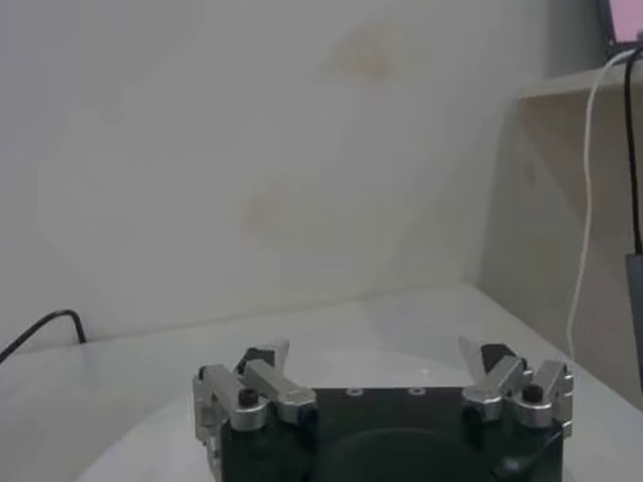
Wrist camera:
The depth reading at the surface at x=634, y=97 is 58.0 centimeters.
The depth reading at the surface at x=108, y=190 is 54.9 centimeters.
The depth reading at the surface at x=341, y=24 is 53.8 centimeters.
